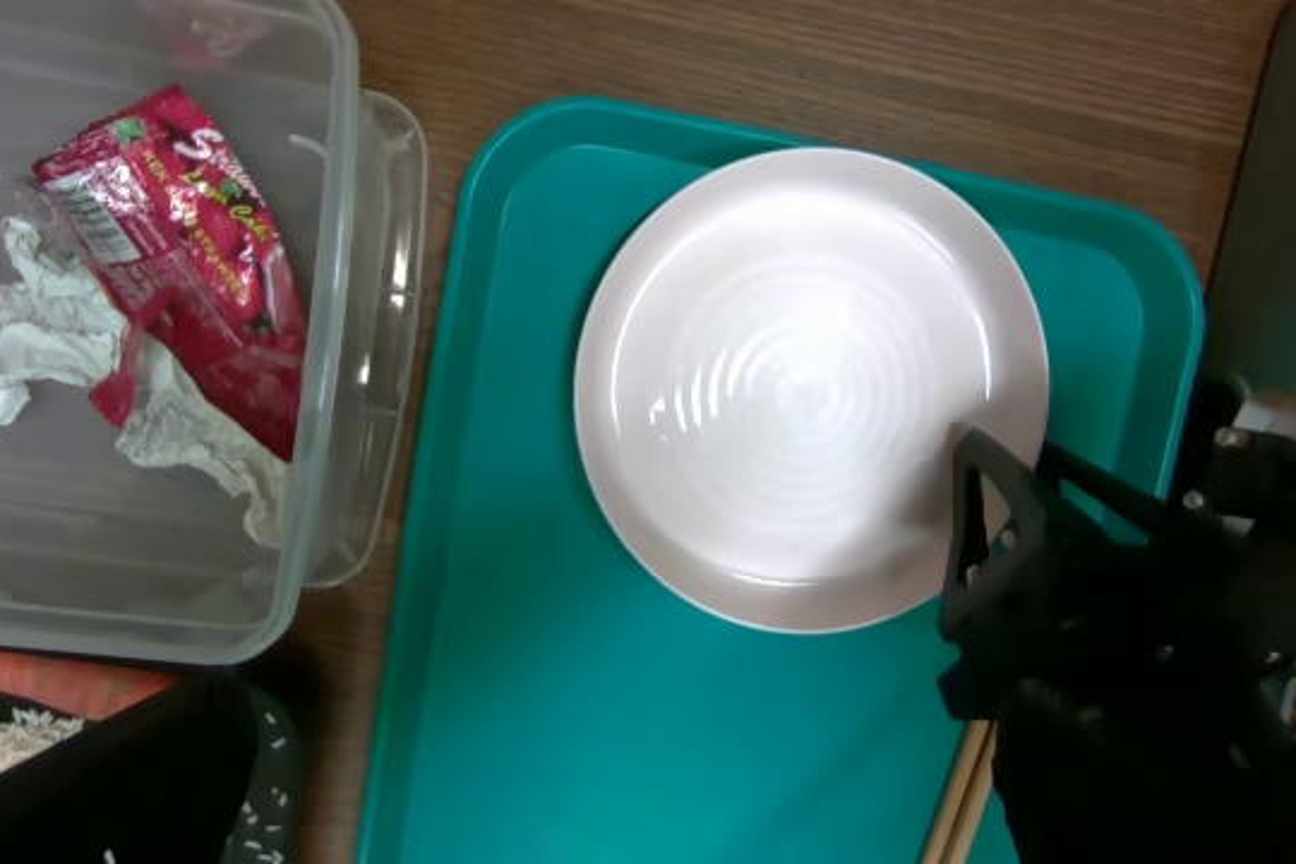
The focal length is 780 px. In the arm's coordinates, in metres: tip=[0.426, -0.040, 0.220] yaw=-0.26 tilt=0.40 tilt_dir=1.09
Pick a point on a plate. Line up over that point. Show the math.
Plate: pixel (814, 327)
Where the gripper would land: (575, 479)
Error right in the picture: about 0.096 m
Error up in the picture: about 0.063 m
Picture right, in the arm's axes = (cos(yaw), sin(yaw)) = (cos(-0.26), sin(-0.26)) = (0.966, -0.257)
Picture up, in the arm's axes = (-sin(yaw), cos(yaw)) = (0.257, 0.966)
Move = error right * picture right + error up * picture up = 0.096 * (0.966, -0.257) + 0.063 * (0.257, 0.966) = (0.109, 0.036) m
Goal = tip + move = (0.426, -0.040) + (0.109, 0.036) = (0.535, -0.004) m
Distance to move = sqrt(0.109^2 + 0.036^2) = 0.115 m
Lined up before the move (within 0.02 m)? 0.115 >= 0.02, so no
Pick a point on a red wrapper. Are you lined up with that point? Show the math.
Red wrapper: pixel (150, 188)
Where the gripper would land: (575, 479)
Error right in the picture: about -0.149 m
Error up in the picture: about 0.106 m
Picture right, in the arm's axes = (cos(yaw), sin(yaw)) = (cos(-0.26), sin(-0.26)) = (0.966, -0.257)
Picture up, in the arm's axes = (-sin(yaw), cos(yaw)) = (0.257, 0.966)
Move = error right * picture right + error up * picture up = -0.149 * (0.966, -0.257) + 0.106 * (0.257, 0.966) = (-0.117, 0.141) m
Goal = tip + move = (0.426, -0.040) + (-0.117, 0.141) = (0.309, 0.101) m
Distance to move = sqrt((-0.117)^2 + 0.141^2) = 0.183 m
Lined up (within 0.02 m)? 0.183 >= 0.02, so no
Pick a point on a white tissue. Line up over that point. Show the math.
White tissue: pixel (63, 322)
Where the gripper would land: (575, 479)
Error right in the picture: about -0.176 m
Error up in the picture: about 0.059 m
Picture right, in the arm's axes = (cos(yaw), sin(yaw)) = (cos(-0.26), sin(-0.26)) = (0.966, -0.257)
Picture up, in the arm's axes = (-sin(yaw), cos(yaw)) = (0.257, 0.966)
Move = error right * picture right + error up * picture up = -0.176 * (0.966, -0.257) + 0.059 * (0.257, 0.966) = (-0.155, 0.102) m
Goal = tip + move = (0.426, -0.040) + (-0.155, 0.102) = (0.271, 0.062) m
Distance to move = sqrt((-0.155)^2 + 0.102^2) = 0.186 m
Lined up before the move (within 0.02 m)? 0.186 >= 0.02, so no
